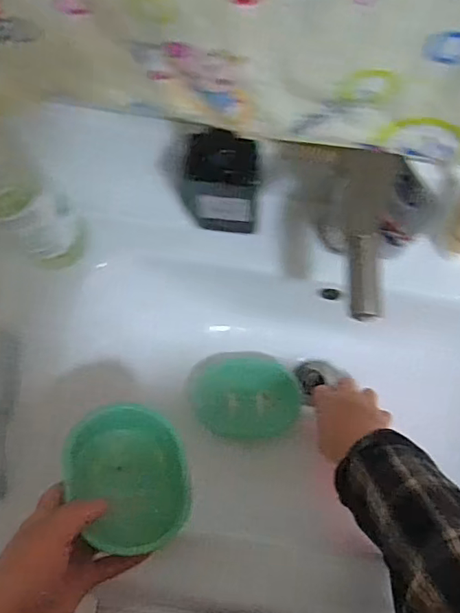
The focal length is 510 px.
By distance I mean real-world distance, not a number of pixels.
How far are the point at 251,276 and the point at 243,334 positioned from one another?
77mm

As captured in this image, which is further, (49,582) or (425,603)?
(49,582)

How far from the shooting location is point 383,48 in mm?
234

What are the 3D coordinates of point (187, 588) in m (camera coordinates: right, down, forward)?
(-0.049, 0.335, 0.571)

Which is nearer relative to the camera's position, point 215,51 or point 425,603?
point 215,51

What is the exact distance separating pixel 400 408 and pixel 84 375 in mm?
389

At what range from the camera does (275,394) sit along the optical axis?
0.65 m

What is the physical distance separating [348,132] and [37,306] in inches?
15.52

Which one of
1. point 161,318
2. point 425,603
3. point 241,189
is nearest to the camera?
point 425,603

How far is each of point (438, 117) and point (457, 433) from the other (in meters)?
0.44

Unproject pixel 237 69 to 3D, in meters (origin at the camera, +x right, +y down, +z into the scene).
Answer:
(0.006, -0.106, 0.255)

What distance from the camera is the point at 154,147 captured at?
0.59 metres

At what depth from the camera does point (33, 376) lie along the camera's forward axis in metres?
0.56

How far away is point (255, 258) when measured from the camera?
2.130 feet

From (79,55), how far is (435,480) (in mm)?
375

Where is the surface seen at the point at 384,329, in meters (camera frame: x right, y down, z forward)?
(0.203, 0.033, 0.641)

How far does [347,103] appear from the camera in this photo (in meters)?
0.27

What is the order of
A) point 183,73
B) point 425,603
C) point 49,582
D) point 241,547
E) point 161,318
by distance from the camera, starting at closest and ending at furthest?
point 183,73 → point 425,603 → point 49,582 → point 241,547 → point 161,318

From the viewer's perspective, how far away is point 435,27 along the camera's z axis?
220 mm

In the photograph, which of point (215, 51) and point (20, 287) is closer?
point (215, 51)

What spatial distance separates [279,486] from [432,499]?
26.7 cm

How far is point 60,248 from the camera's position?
0.54 metres

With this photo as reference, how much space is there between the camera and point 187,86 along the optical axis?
0.28 metres
